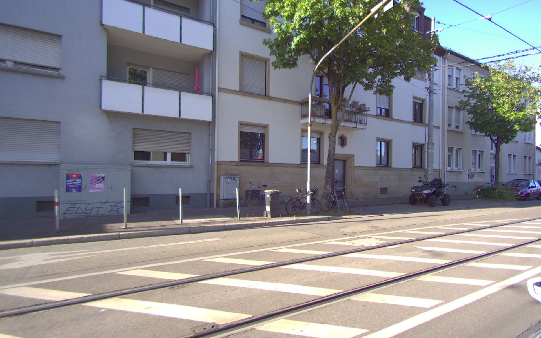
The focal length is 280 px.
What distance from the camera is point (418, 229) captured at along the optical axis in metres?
7.66

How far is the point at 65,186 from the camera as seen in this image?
8904 mm

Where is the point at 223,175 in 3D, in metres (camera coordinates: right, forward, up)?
(-2.12, 11.87, -0.20)

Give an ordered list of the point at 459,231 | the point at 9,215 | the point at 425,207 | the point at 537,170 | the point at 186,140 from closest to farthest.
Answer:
the point at 459,231
the point at 9,215
the point at 186,140
the point at 425,207
the point at 537,170

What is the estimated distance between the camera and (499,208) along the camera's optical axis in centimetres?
1278

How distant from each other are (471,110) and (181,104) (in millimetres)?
20200

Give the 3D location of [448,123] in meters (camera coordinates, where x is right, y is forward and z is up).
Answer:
(13.93, 22.02, 3.60)

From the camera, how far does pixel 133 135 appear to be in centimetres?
1044

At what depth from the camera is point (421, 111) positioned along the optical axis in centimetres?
2001

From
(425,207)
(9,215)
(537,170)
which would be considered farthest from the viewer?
(537,170)

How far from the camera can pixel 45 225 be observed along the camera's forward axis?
7.34 m

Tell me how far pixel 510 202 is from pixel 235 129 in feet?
53.2

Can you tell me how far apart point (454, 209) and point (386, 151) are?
249 inches

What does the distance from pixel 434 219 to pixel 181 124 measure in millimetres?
9980

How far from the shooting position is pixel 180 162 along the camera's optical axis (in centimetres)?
1134

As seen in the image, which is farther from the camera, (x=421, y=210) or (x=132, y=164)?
(x=421, y=210)

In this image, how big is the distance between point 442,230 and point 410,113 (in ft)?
44.6

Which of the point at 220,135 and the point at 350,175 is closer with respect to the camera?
the point at 220,135

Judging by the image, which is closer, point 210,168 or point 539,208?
point 210,168

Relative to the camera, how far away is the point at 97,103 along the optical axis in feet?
32.1

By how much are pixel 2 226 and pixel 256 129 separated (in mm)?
9359

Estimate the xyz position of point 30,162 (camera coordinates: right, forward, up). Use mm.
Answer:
(-7751, 8864, 257)

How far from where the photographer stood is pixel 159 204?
426 inches
